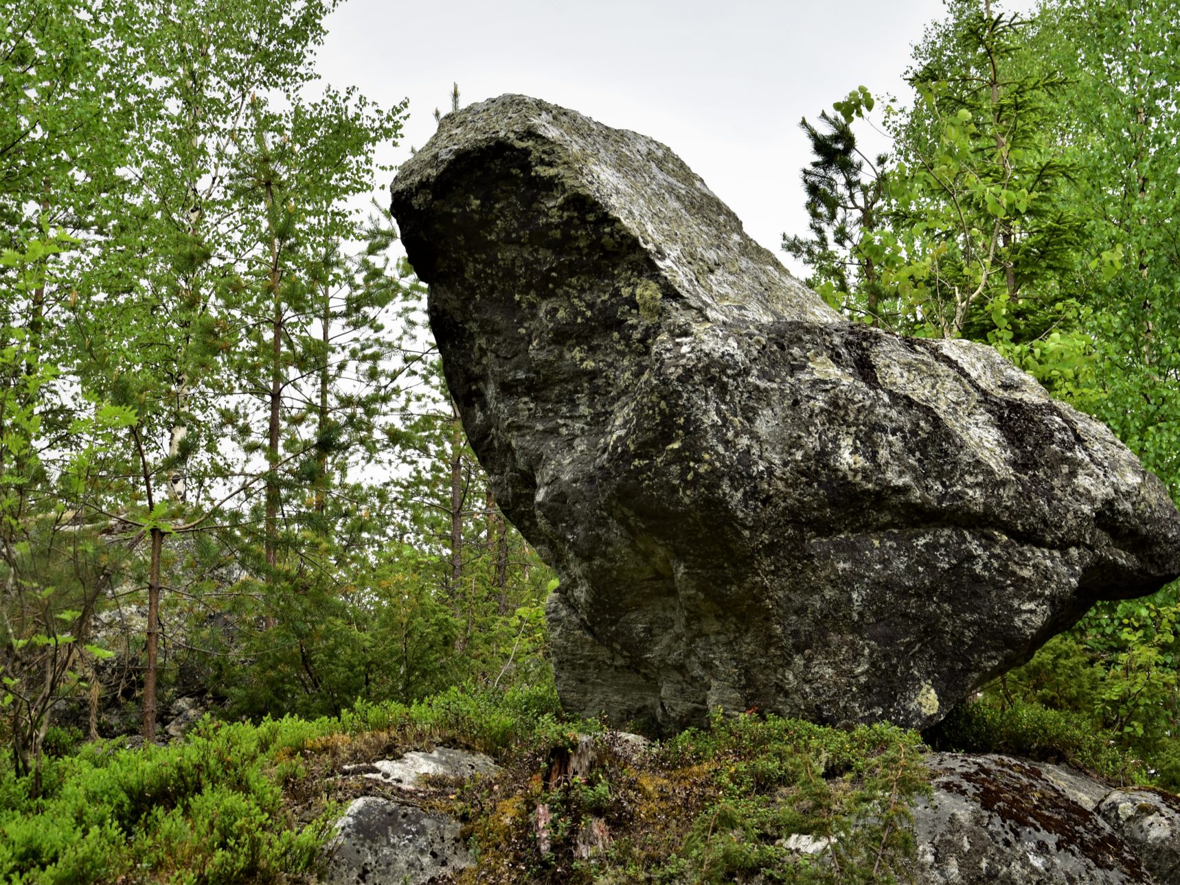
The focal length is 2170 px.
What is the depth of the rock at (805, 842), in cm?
710.0
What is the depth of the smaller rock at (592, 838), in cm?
710.0
